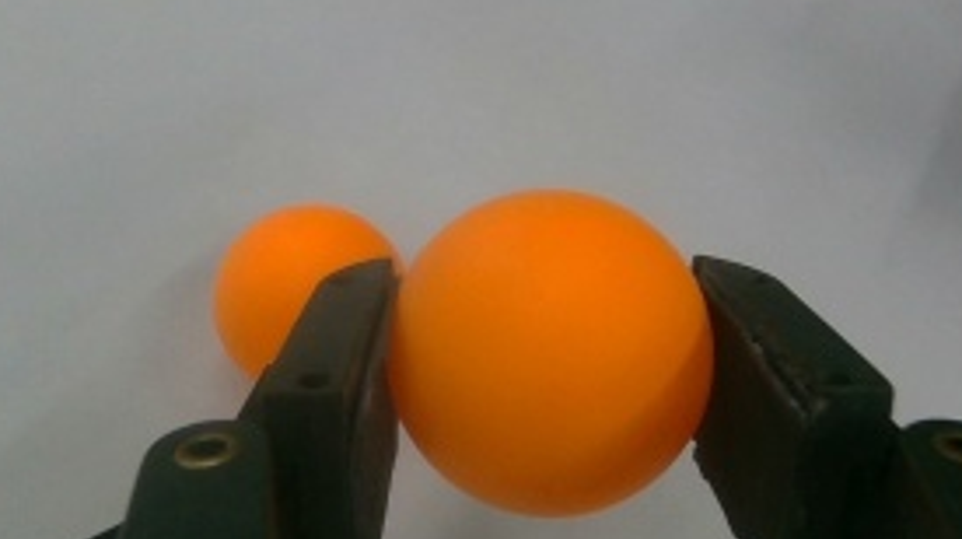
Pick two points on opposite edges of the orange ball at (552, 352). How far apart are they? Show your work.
Real size: about 3.4 cm
Opposite edges: (552, 190), (552, 516)
Apparent size = 516 - 190 = 326 px
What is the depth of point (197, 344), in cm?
17.1
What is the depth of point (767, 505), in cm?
6.8
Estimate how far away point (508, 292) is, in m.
0.073
